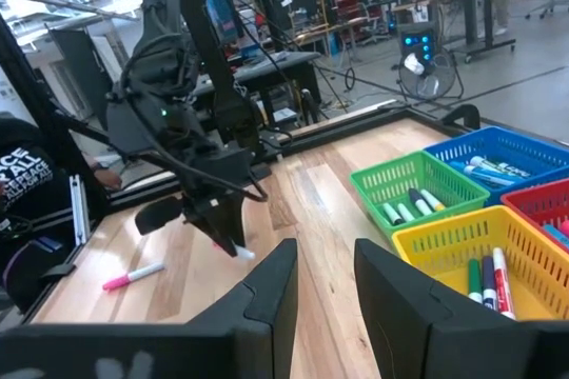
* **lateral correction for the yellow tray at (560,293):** Right.
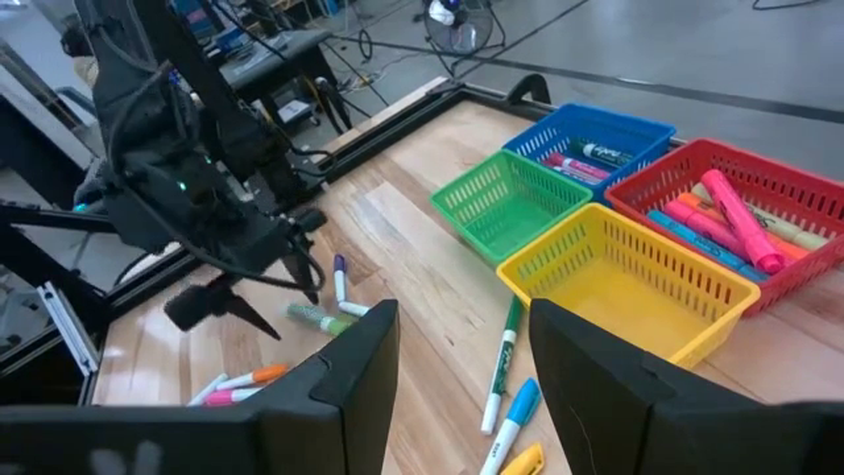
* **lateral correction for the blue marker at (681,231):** Right.
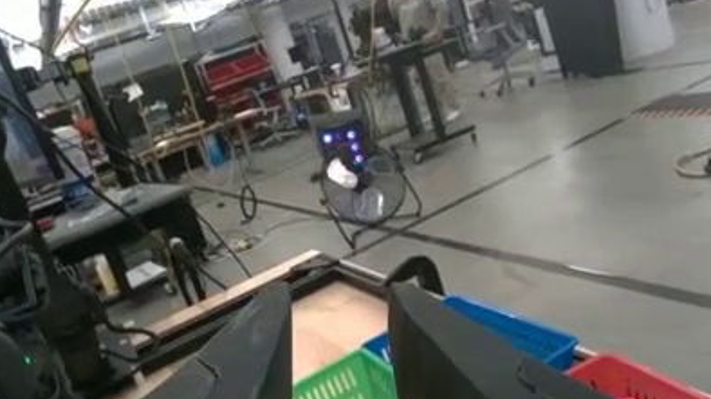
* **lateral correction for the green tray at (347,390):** Right.
